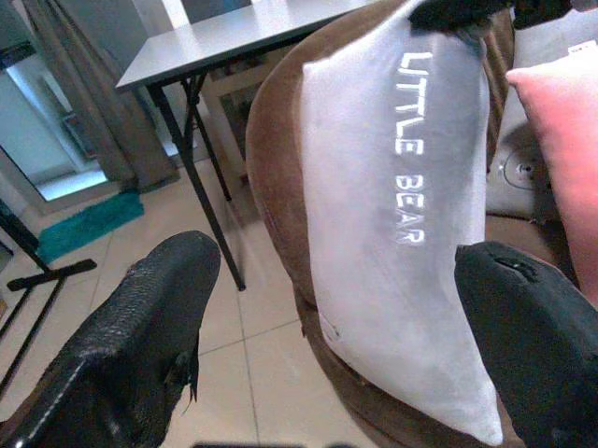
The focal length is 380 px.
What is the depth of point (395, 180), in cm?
33.8
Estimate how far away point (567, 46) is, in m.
0.60
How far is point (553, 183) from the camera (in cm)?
51.7
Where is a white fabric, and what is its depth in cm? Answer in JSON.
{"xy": [395, 106], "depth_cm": 32.0}
